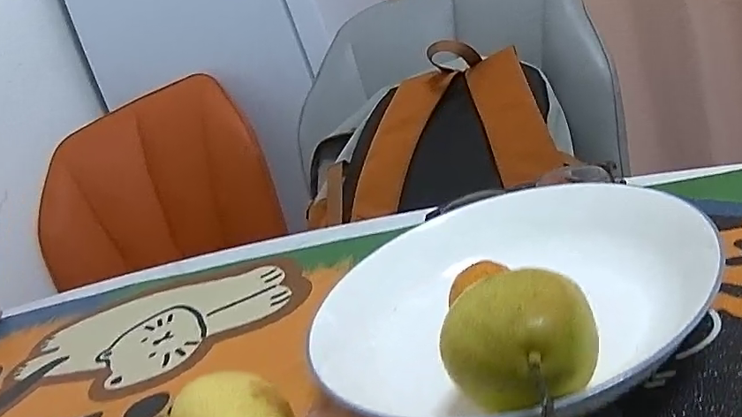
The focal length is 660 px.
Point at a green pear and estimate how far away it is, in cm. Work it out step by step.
Position in the image: (521, 335)
Edge pixels: (444, 363), (592, 314)
Apparent span = √((592 - 444)² + (363 - 314)²) = 156 px
Real span ≈ 5.8 cm
Depth = focal length · real span / apparent span = 660 · 5.8 / 156 = 24.5 cm
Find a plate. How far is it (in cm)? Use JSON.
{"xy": [644, 255], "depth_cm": 33.4}
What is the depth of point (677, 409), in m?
0.262
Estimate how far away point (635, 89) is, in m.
1.436
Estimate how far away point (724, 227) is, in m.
0.375
